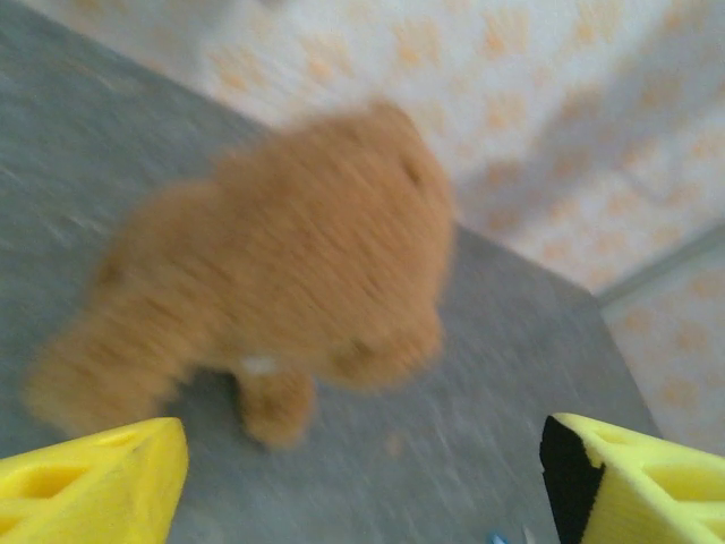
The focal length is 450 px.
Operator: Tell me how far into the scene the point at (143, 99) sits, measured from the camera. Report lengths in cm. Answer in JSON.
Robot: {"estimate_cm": 41.2}
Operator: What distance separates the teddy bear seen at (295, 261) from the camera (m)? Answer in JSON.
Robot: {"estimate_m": 0.144}
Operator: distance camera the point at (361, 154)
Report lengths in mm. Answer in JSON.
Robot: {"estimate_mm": 152}
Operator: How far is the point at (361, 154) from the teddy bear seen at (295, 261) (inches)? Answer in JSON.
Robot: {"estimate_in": 1.7}
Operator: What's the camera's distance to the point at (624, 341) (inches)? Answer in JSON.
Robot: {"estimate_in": 32.7}
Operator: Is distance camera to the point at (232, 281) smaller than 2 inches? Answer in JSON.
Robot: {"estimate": false}
